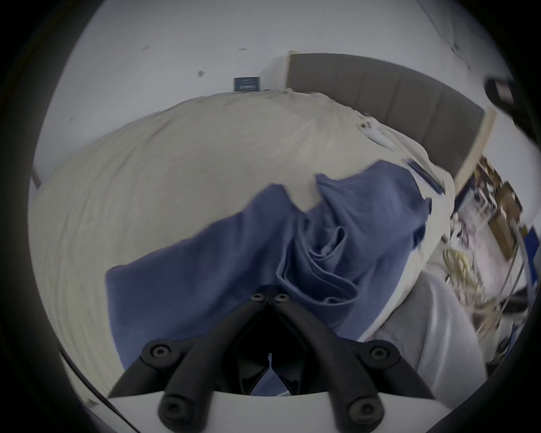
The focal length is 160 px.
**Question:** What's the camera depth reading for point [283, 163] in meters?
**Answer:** Approximately 0.243 m

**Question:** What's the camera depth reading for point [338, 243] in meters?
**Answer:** Approximately 0.152 m

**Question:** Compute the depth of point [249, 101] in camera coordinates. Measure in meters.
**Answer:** Approximately 0.537 m

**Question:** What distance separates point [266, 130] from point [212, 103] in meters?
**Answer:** Approximately 0.452 m

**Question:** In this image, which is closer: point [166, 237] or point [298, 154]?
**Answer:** Point [166, 237]

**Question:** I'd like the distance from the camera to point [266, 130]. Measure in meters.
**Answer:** Approximately 0.323 m

